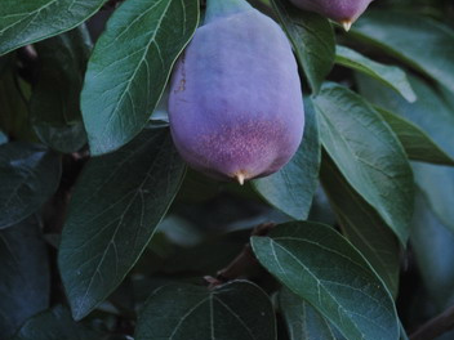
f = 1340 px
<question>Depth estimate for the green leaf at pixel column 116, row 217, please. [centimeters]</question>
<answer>43.6 centimeters, roughly.</answer>
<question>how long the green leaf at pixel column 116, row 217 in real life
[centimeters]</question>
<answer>Estimated 6.8 centimeters.</answer>
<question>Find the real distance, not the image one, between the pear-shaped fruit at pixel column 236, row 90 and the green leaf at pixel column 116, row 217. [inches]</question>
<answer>Straight line: 2.9 inches.</answer>
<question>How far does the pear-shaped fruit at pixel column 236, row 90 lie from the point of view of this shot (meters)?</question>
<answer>Approximately 0.391 meters.</answer>
